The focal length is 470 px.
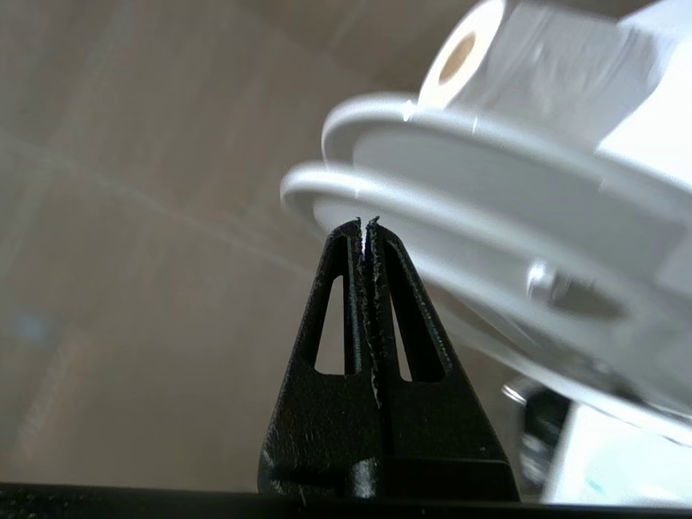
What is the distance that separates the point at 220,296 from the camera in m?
0.736

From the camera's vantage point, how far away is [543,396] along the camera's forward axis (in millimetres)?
850

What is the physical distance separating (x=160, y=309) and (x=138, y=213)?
15.2 cm

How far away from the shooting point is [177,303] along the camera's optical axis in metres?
0.718

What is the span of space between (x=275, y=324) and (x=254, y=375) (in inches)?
3.60

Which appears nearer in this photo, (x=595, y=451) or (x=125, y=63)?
(x=595, y=451)

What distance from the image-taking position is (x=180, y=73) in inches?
27.29

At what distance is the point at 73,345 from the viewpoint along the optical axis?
0.676 meters

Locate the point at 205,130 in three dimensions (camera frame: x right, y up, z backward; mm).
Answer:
(-221, 200, -711)

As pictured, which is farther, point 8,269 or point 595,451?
point 8,269

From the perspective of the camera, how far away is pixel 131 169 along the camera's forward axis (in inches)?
26.86

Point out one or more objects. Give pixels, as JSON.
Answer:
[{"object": "raised seat", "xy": [504, 194]}]

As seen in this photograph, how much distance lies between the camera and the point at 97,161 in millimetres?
665

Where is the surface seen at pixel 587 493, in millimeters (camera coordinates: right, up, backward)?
(268, -262, -533)

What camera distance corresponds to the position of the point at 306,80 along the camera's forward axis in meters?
0.748

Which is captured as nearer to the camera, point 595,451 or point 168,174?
point 595,451

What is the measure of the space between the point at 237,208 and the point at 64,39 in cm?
34.4

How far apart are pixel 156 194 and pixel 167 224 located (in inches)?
1.88
